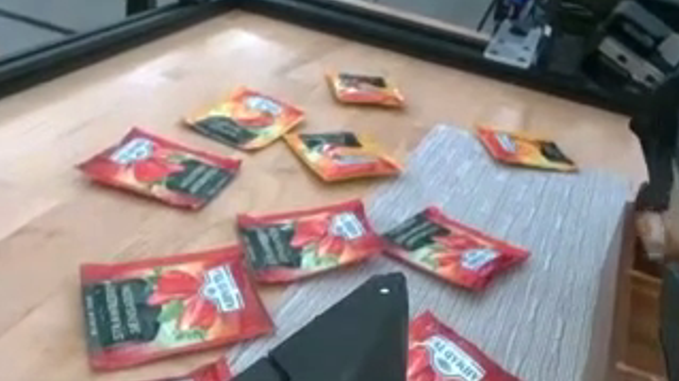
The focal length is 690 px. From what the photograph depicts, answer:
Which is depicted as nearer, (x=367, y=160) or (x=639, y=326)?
(x=639, y=326)

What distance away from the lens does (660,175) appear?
33.5cm

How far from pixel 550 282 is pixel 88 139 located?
301mm

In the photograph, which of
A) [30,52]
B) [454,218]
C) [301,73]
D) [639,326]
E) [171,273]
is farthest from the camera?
[301,73]

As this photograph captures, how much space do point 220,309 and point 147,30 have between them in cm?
37.7

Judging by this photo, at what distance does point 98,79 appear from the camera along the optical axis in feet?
1.813

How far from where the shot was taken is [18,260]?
1.170 feet

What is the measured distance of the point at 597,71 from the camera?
15.73 inches

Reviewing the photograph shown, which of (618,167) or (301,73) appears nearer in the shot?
(618,167)

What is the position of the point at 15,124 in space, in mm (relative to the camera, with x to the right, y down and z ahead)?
(-198, -42, 471)

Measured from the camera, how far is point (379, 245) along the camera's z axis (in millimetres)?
396

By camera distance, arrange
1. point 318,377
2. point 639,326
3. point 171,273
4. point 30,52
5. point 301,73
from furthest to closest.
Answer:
point 301,73
point 30,52
point 171,273
point 639,326
point 318,377

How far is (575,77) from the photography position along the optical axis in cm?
68.6

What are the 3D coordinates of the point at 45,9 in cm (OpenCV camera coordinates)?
(-109.6, -69.3, 283.4)

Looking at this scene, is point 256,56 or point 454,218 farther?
point 256,56

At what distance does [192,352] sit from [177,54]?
369mm

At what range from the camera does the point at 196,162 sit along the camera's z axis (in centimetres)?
45.2

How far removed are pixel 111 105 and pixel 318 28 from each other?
29.3 cm

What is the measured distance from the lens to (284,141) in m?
0.502

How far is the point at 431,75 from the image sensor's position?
26.75 inches

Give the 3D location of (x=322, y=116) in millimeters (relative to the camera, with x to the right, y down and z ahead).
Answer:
(-11, -59, 555)

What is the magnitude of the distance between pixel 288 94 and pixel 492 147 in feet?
0.568

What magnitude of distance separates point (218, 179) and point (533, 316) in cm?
20.7
